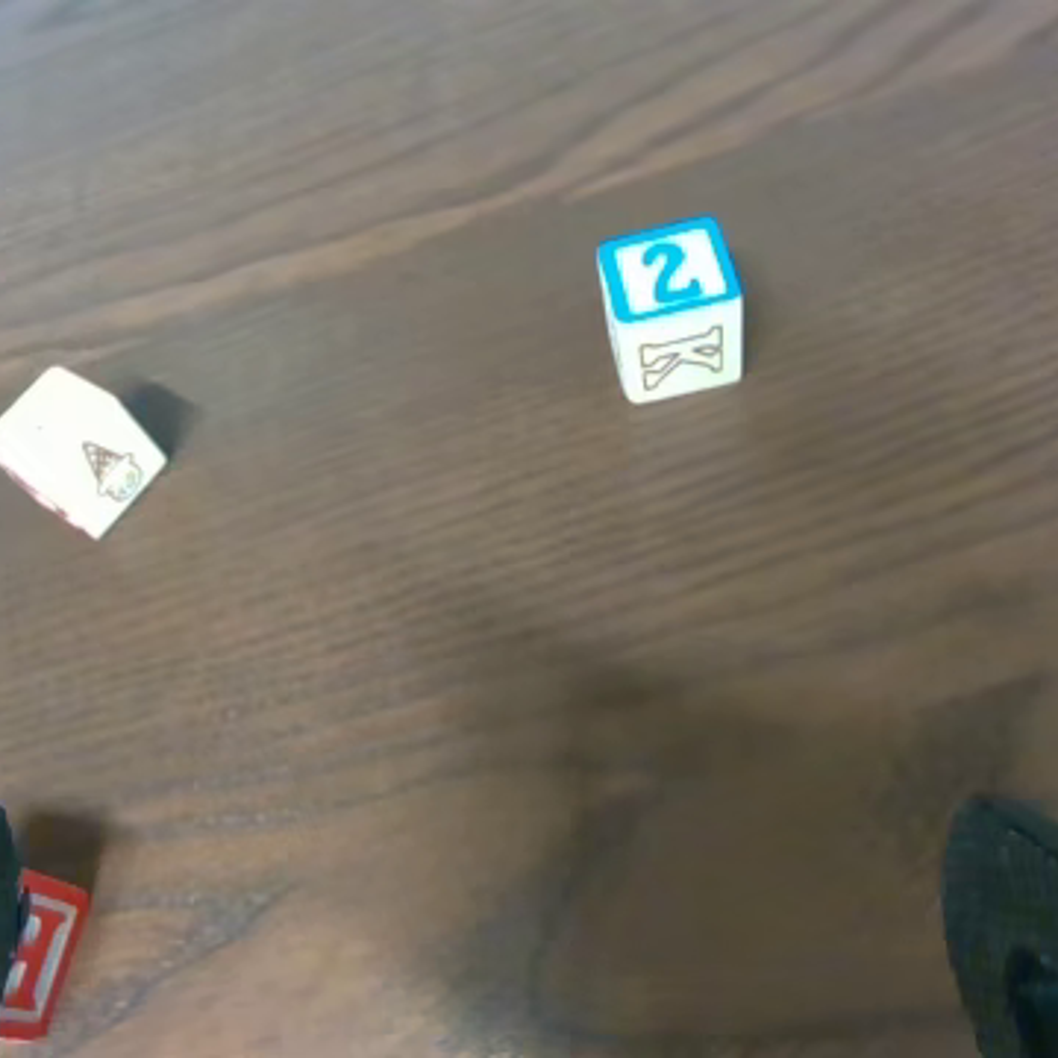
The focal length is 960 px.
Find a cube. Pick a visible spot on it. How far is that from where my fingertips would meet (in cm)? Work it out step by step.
Where the fingertips would meet: pixel (465, 875), depth: about 9.5 cm
Cube: pixel (668, 277), depth: about 22.4 cm
Ahead = object depth - fingertip depth = 22.4 - 9.5 = 12.9 cm
Right of the fingertips: about 4.7 cm
Down from the fingertips: about -9.3 cm
Distance = sqrt(ahead^2 + right^2 + down^2) = sqrt(12.9^2 + 4.7^2 + (-9.3)^2) = 16.6 cm
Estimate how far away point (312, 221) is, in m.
0.314
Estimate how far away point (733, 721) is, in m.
0.195
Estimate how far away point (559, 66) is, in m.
0.330
